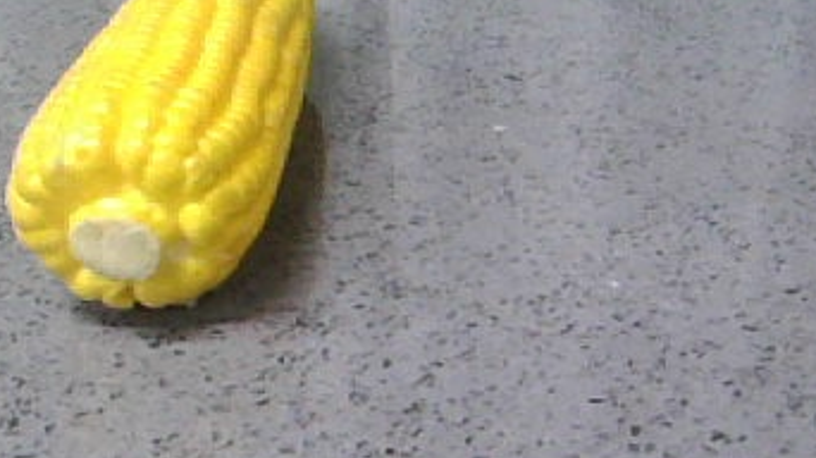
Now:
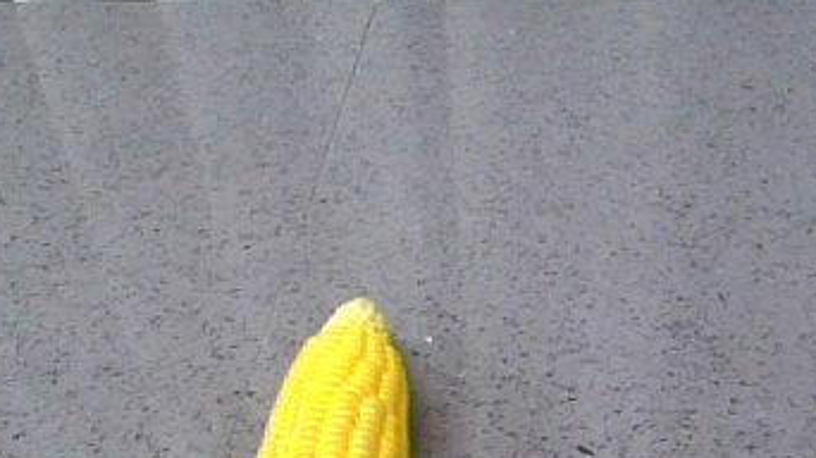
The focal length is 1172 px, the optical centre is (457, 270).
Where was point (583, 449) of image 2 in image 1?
[511, 77]
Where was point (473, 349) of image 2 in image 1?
[393, 12]
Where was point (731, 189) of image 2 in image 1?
out of view
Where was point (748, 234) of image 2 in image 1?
out of view
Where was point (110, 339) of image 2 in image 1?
out of view
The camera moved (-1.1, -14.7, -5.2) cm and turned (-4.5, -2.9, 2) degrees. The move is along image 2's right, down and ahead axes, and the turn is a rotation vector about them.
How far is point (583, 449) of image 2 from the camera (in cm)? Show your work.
Match in image 1: (511, 77)
Lens distortion: small
Without the rotation = (511, 77) rotated by (4.5, 2.9, -2) degrees = (563, -23)
Parallax in y = -23 - 449 = -472 px
Pixels from centre = -23 - 270 = -293 px
Depth = (focal length × move down - pixels from centre × move ahead) / parallax = (1172 × (-14.7) - (-293) × (-5.2)) / (-472) = (-17228.4 - 1523.6) / (-472) = -18752 / (-472) = 39.7 cm
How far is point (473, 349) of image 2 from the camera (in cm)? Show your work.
Match in image 1: (393, 12)
Lens distortion: small
Without the rotation = (393, 12) rotated by (4.5, 2.9, -2) degrees = (441, -84)
Parallax in y = -84 - 349 = -433 px
Pixels from centre = -84 - 270 = -354 px
Depth = (focal length × move down - pixels from centre × move ahead) / parallax = (1172 × (-14.7) - (-354) × (-5.2)) / (-433) = (-17228.4 - 1840.8) / (-433) = -19069.2 / (-433) = 44.0 cm
